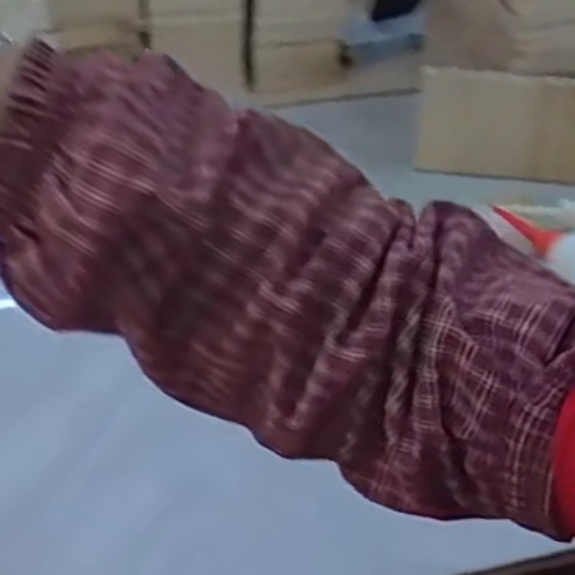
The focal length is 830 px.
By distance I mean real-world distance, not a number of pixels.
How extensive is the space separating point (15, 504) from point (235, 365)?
36.7 cm

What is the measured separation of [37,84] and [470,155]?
72.9cm

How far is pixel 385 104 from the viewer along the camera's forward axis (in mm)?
1011

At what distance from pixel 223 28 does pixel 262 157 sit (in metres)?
0.674

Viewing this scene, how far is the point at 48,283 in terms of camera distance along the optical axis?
0.896 ft

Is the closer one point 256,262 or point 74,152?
point 74,152

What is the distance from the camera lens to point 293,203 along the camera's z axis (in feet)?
0.948

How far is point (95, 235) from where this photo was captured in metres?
0.255

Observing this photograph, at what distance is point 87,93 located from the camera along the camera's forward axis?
25.8 centimetres

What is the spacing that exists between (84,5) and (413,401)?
2.585ft

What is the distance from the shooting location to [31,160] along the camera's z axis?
0.258 metres

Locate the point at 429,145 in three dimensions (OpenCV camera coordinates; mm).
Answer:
(158, -158, 919)

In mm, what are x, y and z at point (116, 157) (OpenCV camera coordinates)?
(-52, -39, 251)

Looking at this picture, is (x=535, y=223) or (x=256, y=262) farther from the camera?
(x=535, y=223)

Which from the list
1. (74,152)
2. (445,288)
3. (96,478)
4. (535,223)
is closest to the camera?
(74,152)

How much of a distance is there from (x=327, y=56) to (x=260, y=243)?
78.1 centimetres

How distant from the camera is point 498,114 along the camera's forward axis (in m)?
0.879

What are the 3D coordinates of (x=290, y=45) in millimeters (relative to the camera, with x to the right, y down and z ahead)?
(4, -286, 980)

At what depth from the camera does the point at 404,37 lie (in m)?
1.055

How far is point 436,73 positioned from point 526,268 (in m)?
0.568

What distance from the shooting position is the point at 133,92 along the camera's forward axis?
0.262 meters

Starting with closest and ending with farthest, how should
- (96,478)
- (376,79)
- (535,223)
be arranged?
(96,478) → (535,223) → (376,79)

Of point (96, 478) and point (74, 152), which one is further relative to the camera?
point (96, 478)
